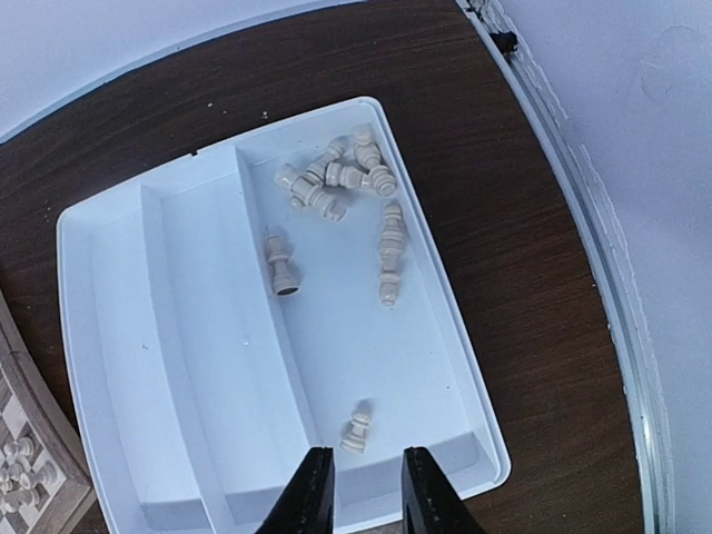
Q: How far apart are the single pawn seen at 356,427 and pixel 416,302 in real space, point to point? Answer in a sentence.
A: The single pawn seen at 356,427 and pixel 416,302 are 9.2 centimeters apart.
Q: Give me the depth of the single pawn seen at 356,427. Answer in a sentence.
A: In this image, the depth of the single pawn seen at 356,427 is roughly 22.9 centimeters.
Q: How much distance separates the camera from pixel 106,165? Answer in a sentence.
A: The camera sees pixel 106,165 at a depth of 29.6 centimeters.
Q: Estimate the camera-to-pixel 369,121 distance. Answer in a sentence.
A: Measured from the camera, pixel 369,121 is 25.7 centimeters away.
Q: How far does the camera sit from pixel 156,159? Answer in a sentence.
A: From the viewpoint of this photo, pixel 156,159 is 29.4 centimeters away.
